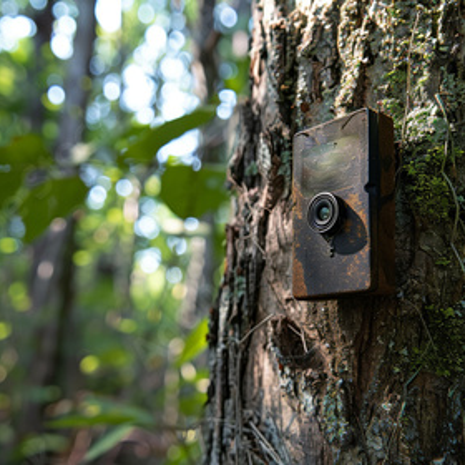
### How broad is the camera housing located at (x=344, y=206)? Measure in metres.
0.068 m.

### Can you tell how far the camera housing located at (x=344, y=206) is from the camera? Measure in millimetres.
468 mm.

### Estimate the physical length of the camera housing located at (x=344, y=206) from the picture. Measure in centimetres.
12.5 cm.

